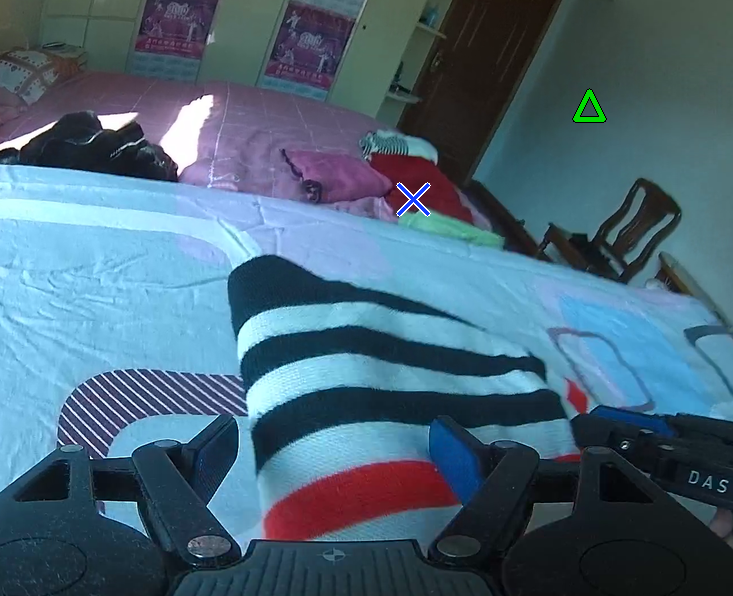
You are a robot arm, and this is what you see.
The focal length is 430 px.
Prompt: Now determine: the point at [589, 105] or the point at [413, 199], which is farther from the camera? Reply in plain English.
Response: The point at [589, 105] is the farther one.

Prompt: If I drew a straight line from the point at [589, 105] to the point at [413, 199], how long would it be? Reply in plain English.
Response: Looks like 7.4 feet.

